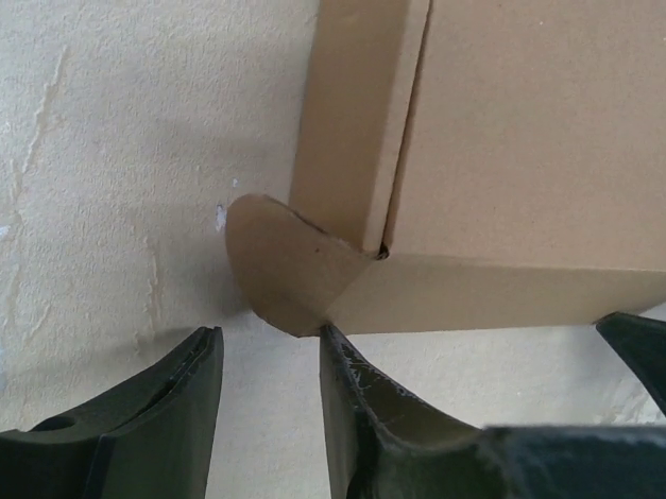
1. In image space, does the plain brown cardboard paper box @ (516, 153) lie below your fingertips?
nope
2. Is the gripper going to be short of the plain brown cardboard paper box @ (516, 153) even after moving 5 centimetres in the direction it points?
nope
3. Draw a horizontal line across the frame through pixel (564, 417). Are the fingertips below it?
nope
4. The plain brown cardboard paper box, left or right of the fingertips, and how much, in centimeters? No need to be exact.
7 centimetres to the right
